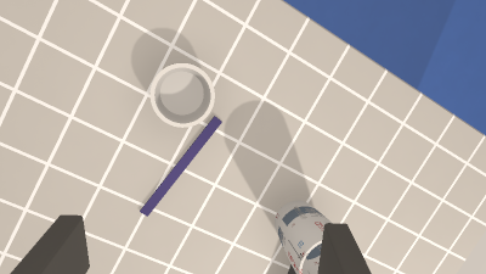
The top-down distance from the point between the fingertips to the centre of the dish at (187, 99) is 20 mm.
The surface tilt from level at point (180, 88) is 0°.
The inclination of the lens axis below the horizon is 73°.
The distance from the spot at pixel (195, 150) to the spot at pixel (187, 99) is 55 mm.
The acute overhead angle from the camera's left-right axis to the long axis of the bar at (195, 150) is 50°.
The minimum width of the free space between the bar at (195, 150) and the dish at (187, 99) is 14 mm.
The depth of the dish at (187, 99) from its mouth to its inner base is 23 mm.
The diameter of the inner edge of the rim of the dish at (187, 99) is 53 mm.
